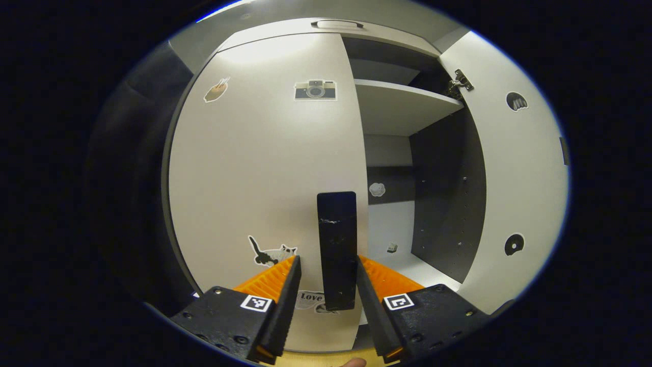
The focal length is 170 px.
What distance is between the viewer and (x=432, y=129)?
0.322m

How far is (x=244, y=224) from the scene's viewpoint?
0.152 m

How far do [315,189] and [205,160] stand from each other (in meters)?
0.134

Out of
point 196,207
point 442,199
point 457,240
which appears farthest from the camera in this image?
point 442,199

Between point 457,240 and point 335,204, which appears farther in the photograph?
point 457,240

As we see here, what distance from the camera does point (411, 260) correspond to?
0.403 m

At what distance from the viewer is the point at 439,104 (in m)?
0.219

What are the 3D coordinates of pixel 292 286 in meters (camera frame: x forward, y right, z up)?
(0.098, -0.025, -0.084)

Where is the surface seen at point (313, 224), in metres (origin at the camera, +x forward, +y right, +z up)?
(0.154, -0.012, -0.042)

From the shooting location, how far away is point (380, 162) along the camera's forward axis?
0.449 meters

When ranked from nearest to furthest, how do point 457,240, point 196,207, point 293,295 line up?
point 293,295, point 196,207, point 457,240

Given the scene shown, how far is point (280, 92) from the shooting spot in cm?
15.4

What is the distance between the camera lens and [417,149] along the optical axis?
15.94 inches

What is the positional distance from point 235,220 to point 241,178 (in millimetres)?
52

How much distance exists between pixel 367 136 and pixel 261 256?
431 millimetres

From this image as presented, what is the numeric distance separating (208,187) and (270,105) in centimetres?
12.5

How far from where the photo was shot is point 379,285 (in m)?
0.083

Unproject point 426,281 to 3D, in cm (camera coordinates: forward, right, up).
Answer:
(27.2, 24.5, -26.4)

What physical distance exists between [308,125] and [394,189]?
37.7 centimetres

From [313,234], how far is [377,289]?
0.295 ft

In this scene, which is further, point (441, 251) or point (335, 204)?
point (441, 251)

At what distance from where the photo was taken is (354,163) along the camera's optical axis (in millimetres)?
156

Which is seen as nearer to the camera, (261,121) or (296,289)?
(296,289)
